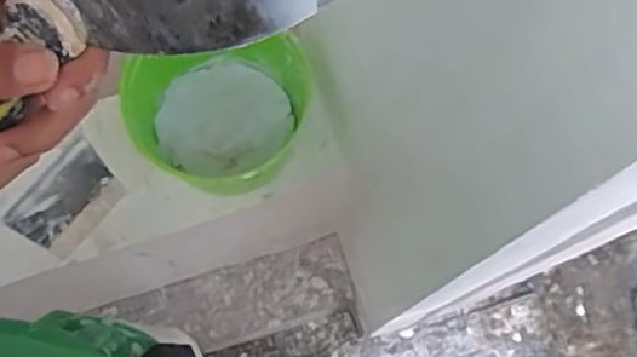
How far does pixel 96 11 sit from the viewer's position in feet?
0.924

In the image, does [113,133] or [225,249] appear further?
[225,249]

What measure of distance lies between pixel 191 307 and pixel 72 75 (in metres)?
1.052

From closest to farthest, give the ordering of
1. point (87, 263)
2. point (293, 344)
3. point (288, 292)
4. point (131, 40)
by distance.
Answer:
1. point (131, 40)
2. point (87, 263)
3. point (288, 292)
4. point (293, 344)

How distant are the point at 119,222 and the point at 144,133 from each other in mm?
135

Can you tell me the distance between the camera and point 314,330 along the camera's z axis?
1.461 metres

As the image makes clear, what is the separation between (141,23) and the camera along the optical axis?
280 mm

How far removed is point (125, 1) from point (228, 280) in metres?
1.068

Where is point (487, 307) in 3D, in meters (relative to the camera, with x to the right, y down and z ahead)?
(0.333, 0.256, 1.472)

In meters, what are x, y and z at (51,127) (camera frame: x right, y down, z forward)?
(-0.111, -0.021, 0.304)

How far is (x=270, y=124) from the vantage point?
929 millimetres

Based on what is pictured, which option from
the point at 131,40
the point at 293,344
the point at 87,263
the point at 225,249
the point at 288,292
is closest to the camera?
the point at 131,40

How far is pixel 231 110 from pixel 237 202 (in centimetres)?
11.8

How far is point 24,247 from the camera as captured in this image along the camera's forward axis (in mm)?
926

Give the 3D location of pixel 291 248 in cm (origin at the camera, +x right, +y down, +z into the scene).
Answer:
(-4.9, 12.6, 132.4)

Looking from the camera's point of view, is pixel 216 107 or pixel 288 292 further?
pixel 288 292

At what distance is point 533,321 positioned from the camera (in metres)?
1.467

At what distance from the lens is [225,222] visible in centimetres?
97.5

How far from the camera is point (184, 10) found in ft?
0.899

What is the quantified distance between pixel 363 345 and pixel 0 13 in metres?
1.260

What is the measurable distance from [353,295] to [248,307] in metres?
0.188

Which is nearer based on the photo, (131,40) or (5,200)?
(131,40)

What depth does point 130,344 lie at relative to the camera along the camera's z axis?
64.1 centimetres
